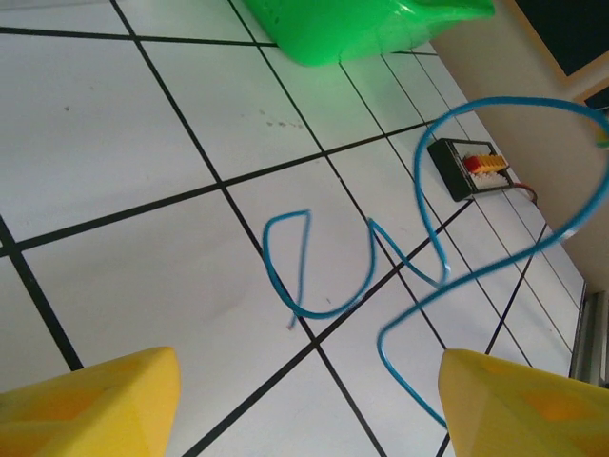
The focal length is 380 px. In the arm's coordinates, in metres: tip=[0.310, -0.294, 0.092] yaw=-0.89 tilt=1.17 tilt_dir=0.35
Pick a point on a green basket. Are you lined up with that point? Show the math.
Green basket: pixel (318, 32)
Where the gripper would land if it went straight down: (181, 408)
Offset right in the image ≈ 0.037 m
Offset up in the image ≈ 0.248 m
Image right, in the arm's axes = (cos(yaw), sin(yaw)) = (cos(-0.89), sin(-0.89)) = (0.629, -0.777)
Image up, in the arm's axes = (-sin(yaw), cos(yaw)) = (0.777, 0.629)
Move = offset right * image right + offset up * image up = 0.037 * (0.629, -0.777) + 0.248 * (0.777, 0.629) = (0.216, 0.127) m
Target = tip + move = (0.310, -0.294) + (0.216, 0.127) = (0.526, -0.167) m
Distance to move = sqrt(0.216^2 + 0.127^2) = 0.251 m
Lined up (within 0.02 m)? 0.251 >= 0.02, so no
